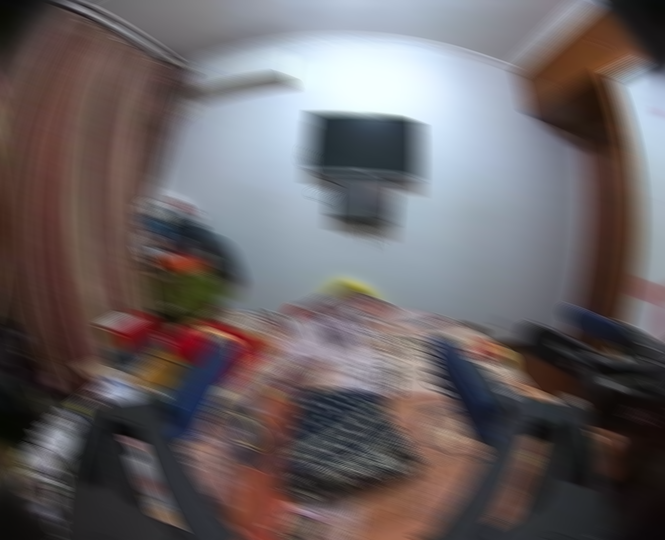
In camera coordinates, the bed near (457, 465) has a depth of one foot.
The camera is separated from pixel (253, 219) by six feet.
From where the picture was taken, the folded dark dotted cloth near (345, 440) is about one foot away.
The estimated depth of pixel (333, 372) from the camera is two feet.
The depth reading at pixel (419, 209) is six feet.
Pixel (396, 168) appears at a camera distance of five feet.
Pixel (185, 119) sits six feet from the camera.
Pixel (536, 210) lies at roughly five feet from the camera.
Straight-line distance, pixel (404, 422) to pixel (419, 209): five feet.
